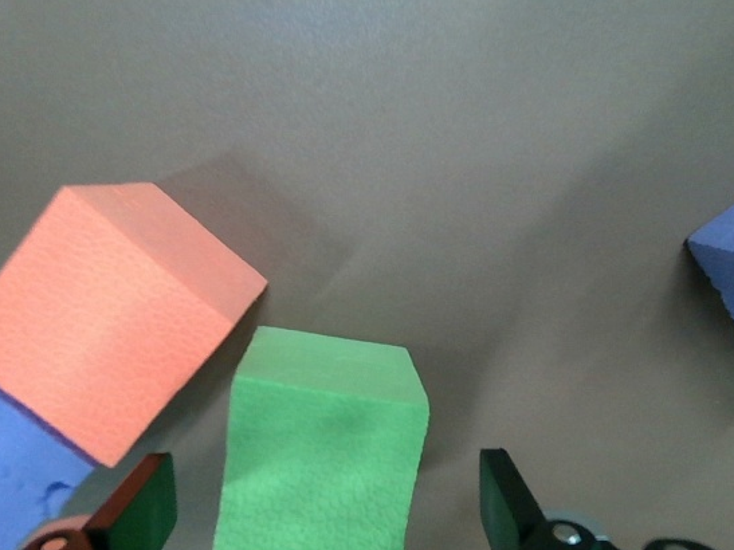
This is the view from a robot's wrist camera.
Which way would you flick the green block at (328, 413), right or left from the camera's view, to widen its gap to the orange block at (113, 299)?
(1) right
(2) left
(1)
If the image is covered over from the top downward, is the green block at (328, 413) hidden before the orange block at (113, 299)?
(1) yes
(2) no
(2)
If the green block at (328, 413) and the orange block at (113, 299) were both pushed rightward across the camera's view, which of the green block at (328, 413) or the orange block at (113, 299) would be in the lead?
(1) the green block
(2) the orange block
(1)
